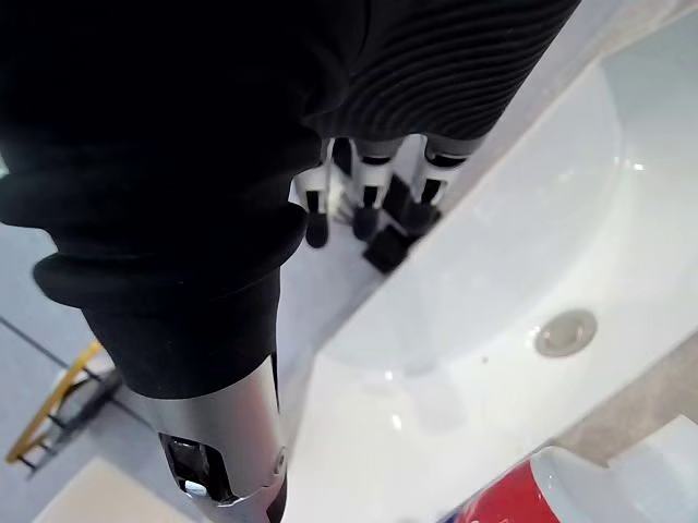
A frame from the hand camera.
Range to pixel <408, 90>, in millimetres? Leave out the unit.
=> 78
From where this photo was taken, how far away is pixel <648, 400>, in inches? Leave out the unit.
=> 7.3
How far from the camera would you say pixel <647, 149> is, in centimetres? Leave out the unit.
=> 27.7
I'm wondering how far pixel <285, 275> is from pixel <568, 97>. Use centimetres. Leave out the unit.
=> 39.4
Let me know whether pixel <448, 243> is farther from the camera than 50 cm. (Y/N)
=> N
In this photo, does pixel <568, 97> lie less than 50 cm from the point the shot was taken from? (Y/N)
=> Y
